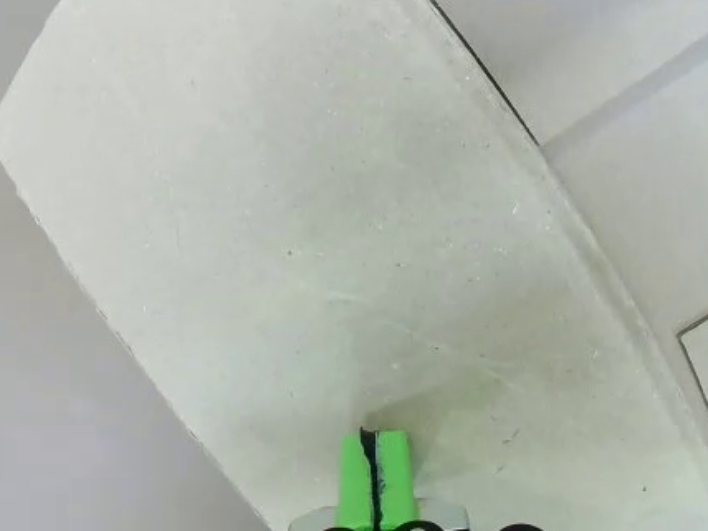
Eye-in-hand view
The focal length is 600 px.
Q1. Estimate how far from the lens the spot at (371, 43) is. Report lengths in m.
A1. About 0.125 m.

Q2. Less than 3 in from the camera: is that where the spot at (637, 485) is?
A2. No.

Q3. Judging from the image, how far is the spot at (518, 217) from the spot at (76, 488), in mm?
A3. About 314 mm.

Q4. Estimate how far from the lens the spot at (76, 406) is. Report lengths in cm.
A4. About 29.7 cm.

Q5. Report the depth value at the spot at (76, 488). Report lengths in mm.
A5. About 318 mm.

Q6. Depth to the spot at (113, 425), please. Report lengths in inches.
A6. About 11.6 in.

